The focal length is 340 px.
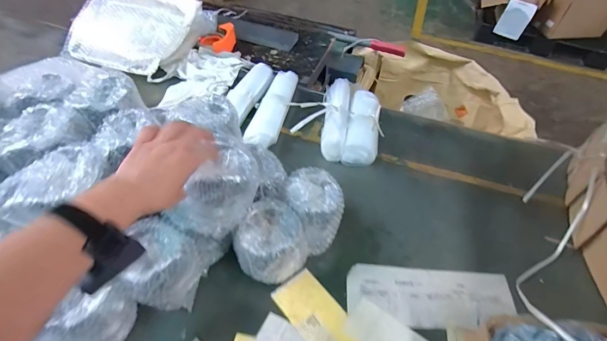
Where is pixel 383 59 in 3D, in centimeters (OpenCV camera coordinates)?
(30.6, -42.1, 129.9)

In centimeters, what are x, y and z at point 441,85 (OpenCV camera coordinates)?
(54.1, -33.3, 133.4)

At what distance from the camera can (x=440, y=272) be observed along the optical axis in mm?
621

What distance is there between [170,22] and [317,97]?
0.457 meters

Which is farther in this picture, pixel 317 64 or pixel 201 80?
pixel 317 64

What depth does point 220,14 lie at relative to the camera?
3.892ft

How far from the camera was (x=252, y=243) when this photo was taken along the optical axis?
21.31 inches

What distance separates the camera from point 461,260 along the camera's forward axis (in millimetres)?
629

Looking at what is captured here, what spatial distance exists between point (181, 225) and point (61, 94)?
31.1 cm

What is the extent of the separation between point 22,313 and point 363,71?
1.214 m

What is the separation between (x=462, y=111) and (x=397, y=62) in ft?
1.037

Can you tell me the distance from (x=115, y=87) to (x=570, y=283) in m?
0.883

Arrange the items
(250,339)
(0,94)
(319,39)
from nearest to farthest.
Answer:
1. (250,339)
2. (0,94)
3. (319,39)

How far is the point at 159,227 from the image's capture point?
559 millimetres

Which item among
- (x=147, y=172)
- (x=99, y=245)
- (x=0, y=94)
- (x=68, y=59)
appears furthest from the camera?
(x=68, y=59)

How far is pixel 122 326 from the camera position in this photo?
52.6 cm

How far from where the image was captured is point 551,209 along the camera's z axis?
0.722m

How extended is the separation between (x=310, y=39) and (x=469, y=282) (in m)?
0.922

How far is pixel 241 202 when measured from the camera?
0.533 metres

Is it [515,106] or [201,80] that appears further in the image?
[515,106]

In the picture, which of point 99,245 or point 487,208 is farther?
point 487,208

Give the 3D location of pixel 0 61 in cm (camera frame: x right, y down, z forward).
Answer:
(-91.9, -33.2, 109.9)

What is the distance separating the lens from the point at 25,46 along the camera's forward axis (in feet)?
3.720
